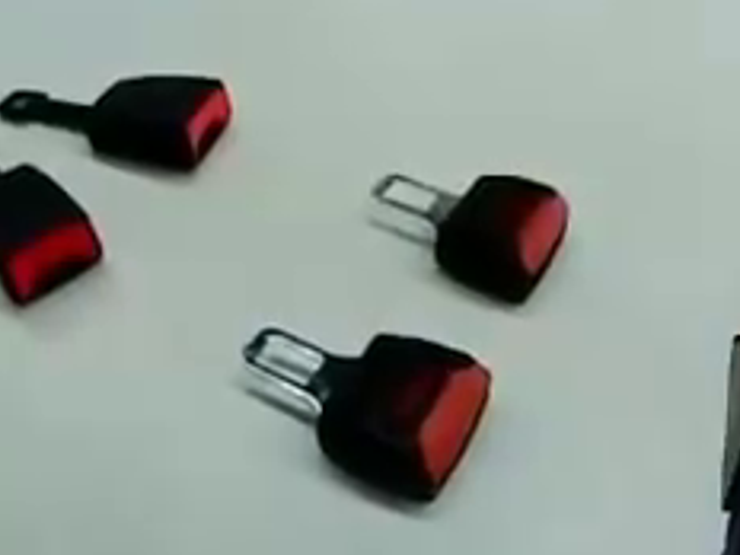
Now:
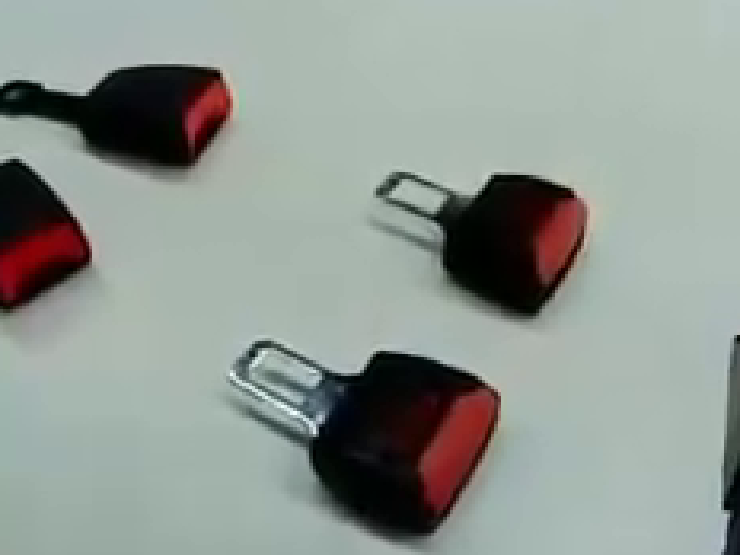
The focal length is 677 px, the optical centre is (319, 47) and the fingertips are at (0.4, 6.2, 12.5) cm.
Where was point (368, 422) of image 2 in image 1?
[369, 400]
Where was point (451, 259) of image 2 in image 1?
[442, 254]
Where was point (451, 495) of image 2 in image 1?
[449, 465]
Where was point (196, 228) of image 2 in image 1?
[201, 227]
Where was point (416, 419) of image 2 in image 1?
[414, 395]
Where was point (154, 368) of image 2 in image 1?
[165, 356]
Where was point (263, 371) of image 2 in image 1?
[269, 356]
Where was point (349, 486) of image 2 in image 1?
[353, 459]
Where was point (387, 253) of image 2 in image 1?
[382, 248]
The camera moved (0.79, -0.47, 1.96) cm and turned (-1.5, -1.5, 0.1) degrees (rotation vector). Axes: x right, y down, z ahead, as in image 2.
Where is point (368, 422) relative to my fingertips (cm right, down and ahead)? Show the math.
In image 1: (369, 400)
Lens distortion: too large to triangulate
Depth ~ 18.3 cm
Right of the camera ~ 1.5 cm
Down from the camera ~ 11.4 cm
Offset = (right, down, depth) - fingertips = (1.5, 11.4, 18.3) - (0.4, 6.2, 12.5) = (1.1, 5.2, 5.8) cm
Would the fingertips close on that exact spot? no
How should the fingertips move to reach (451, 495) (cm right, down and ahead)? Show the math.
In image 1: (449, 465)
Lens distortion: too large to triangulate
Depth ~ 17.0 cm
Right of the camera ~ 4.0 cm
Down from the camera ~ 13.7 cm
Offset = (right, down, depth) - fingertips = (4.0, 13.7, 17.0) - (0.4, 6.2, 12.5) = (3.6, 7.5, 4.5) cm
Would the fingertips close on that exact spot? no
